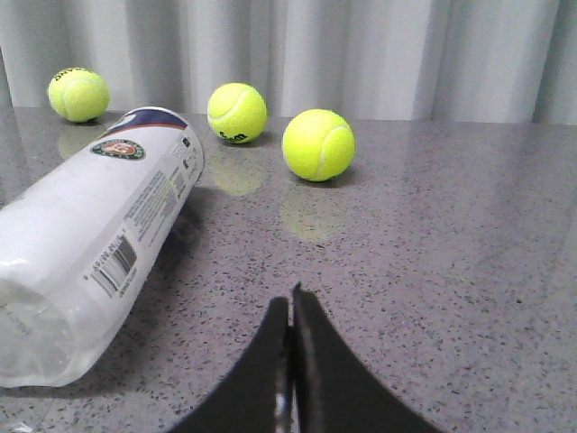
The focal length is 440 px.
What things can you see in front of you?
A white can, tennis balls, a speckled surface
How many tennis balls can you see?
You can see three tennis balls.
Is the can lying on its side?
Yes, it is.
What's the approach distance from the fingertips to the can at 95,239, in mm? Number only.
78
